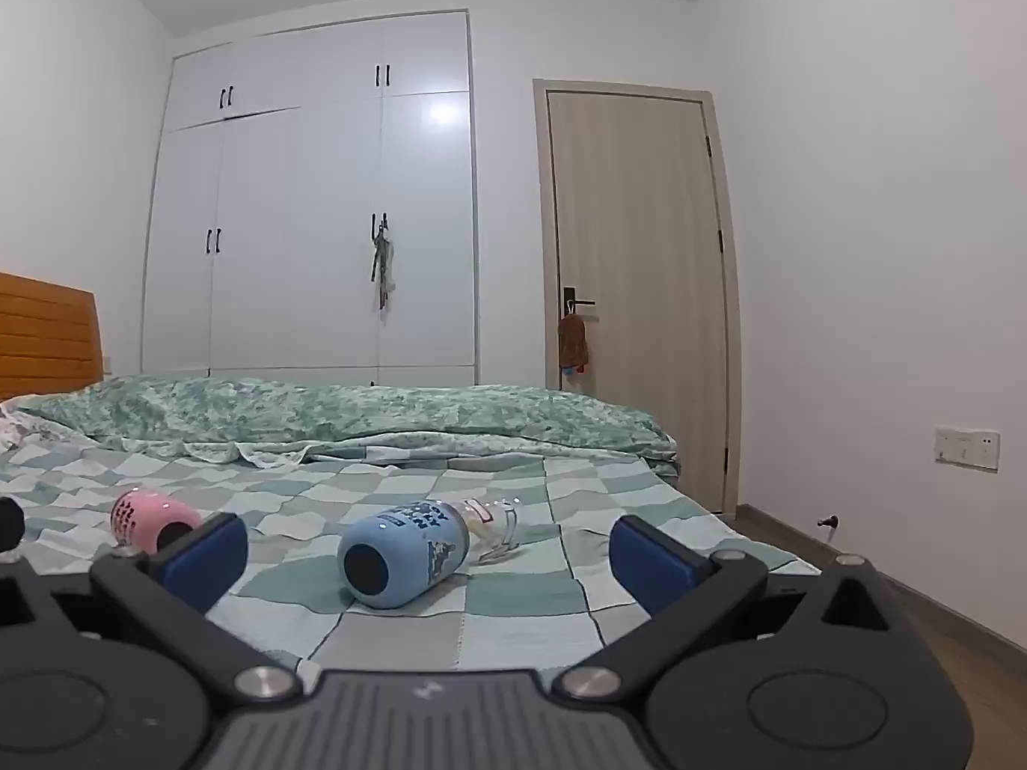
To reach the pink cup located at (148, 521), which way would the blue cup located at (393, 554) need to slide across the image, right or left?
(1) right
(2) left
(2)

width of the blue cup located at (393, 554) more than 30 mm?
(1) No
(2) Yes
(2)

